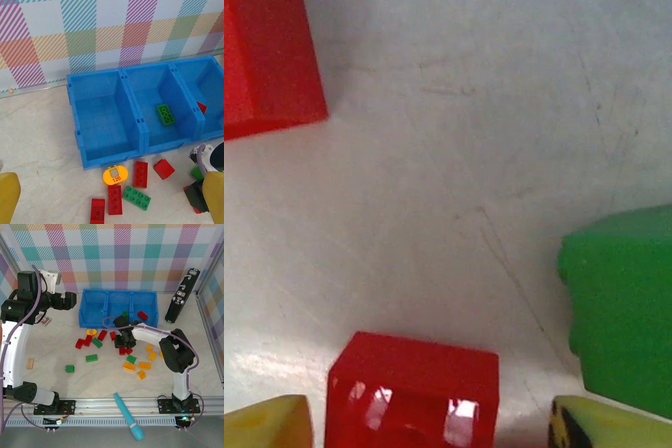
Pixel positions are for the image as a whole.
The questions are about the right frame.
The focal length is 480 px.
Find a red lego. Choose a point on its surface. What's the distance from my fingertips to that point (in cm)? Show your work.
Where the fingertips would meet: pixel (430, 420), depth: about 9.3 cm
Red lego: pixel (410, 427), depth: about 9.0 cm
Forward = object depth - fingertip depth = 9.0 - 9.3 = -0.3 cm
Right of the fingertips: about -0.4 cm
Down from the fingertips: about 0.0 cm
Distance = sqrt(forward^2 + right^2 + down^2) = sqrt((-0.3)^2 + (-0.4)^2 + 0.0^2) = 0.5 cm
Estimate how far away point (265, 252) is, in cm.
10.9
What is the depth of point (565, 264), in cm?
8.9
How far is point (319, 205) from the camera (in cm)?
10.4
